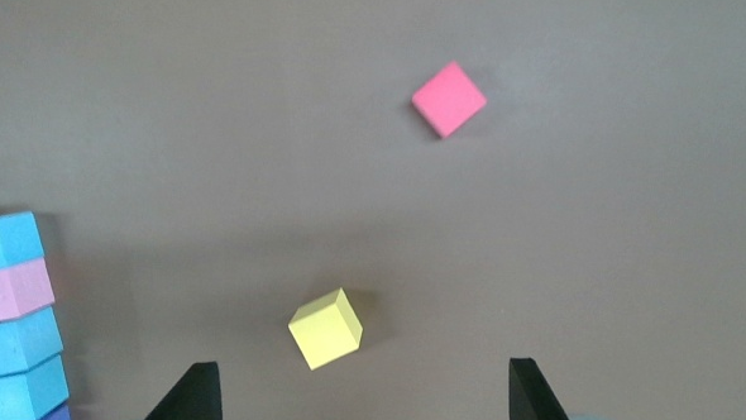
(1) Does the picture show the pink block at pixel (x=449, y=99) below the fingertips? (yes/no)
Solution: No
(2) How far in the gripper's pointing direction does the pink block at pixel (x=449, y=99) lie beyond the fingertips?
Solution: 386 millimetres
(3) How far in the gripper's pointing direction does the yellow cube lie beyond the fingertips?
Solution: 383 millimetres
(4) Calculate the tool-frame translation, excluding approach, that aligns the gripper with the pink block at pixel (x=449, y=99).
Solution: 71 millimetres right and 115 millimetres up
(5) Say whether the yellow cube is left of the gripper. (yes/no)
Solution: Yes
